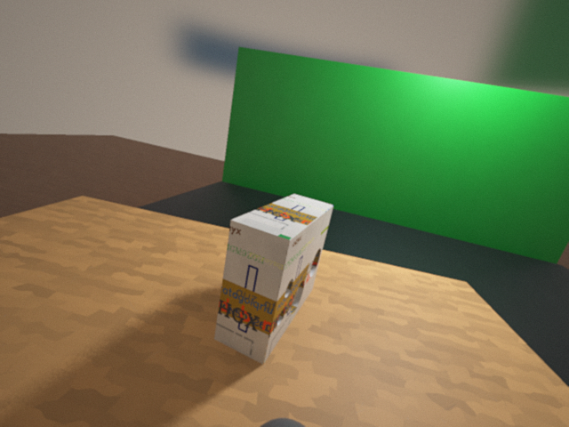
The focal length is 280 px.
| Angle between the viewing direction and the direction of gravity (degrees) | 73 |
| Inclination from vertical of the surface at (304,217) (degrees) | 90 |
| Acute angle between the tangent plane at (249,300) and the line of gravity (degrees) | 0 |
